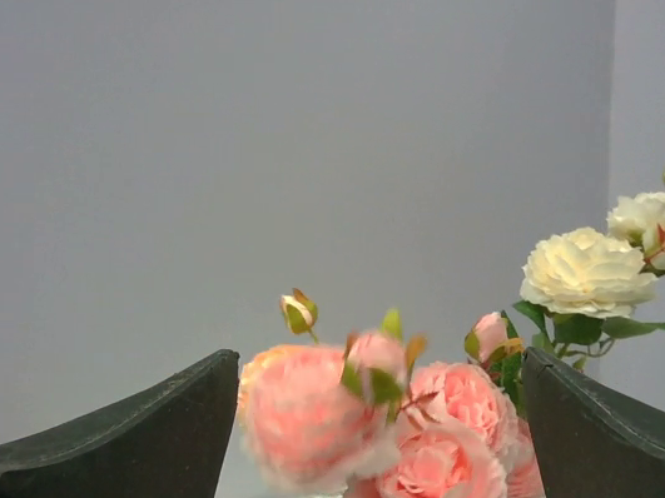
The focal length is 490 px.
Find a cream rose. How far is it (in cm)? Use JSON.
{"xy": [582, 270], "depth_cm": 27.2}
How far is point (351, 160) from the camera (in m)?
0.585
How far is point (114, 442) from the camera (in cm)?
8.4
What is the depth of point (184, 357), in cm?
65.7
